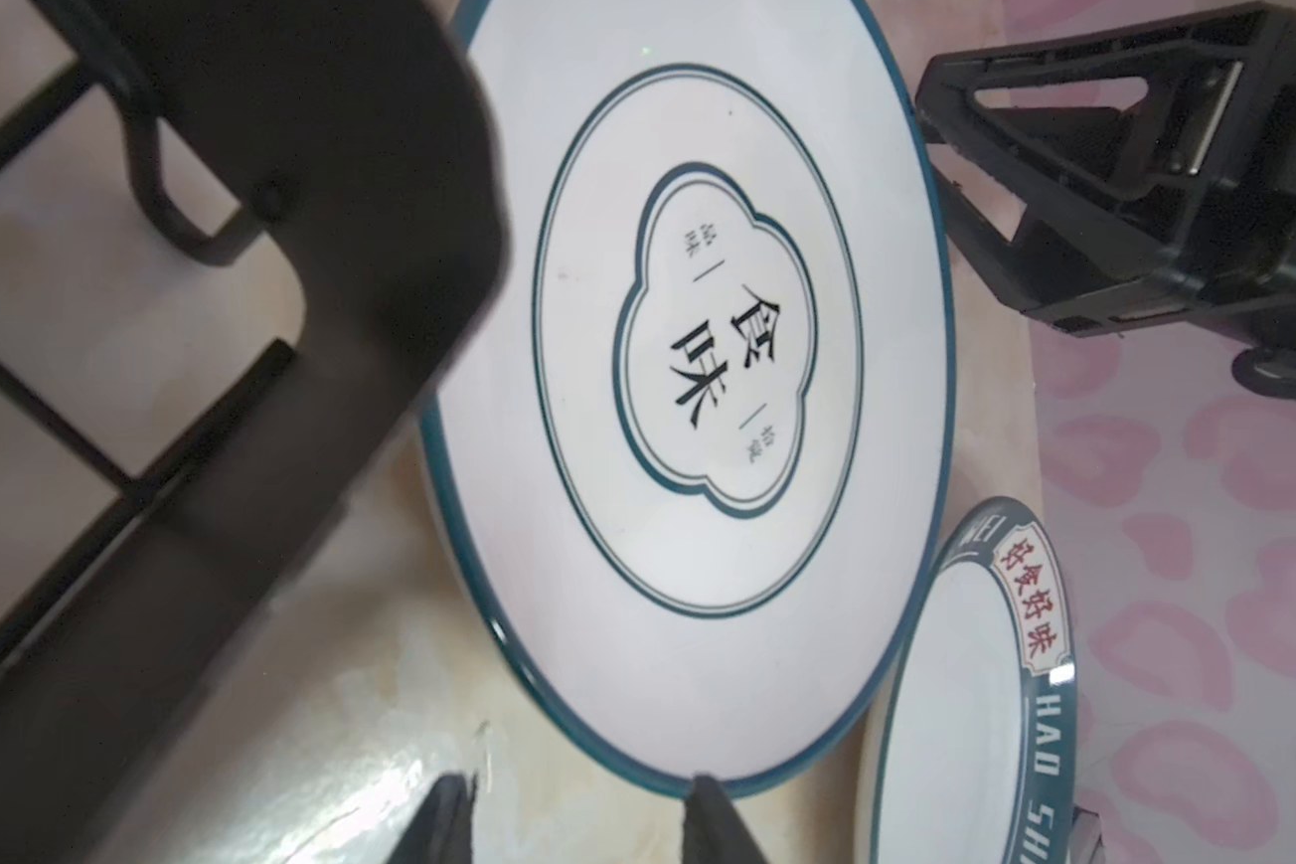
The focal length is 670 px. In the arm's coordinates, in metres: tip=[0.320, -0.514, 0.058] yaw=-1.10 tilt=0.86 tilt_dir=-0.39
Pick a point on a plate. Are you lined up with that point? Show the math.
Plate: pixel (693, 407)
Where the gripper would land if lowered straight down: (426, 723)
Offset right in the image ≈ 0.072 m
Offset up in the image ≈ 0.060 m
Image right, in the arm's axes = (cos(yaw), sin(yaw)) = (cos(-1.10), sin(-1.10)) = (0.454, -0.891)
Image up, in the arm's axes = (-sin(yaw), cos(yaw)) = (0.891, 0.454)
Move = offset right × image right + offset up × image up = 0.072 × (0.454, -0.891) + 0.060 × (0.891, 0.454) = (0.086, -0.037) m
Target = tip + move = (0.320, -0.514) + (0.086, -0.037) = (0.406, -0.551) m
Length of the move = √(0.086² + (-0.037)²) = 0.094 m
Lined up (within 0.02 m)? 0.094 ≥ 0.02, so no
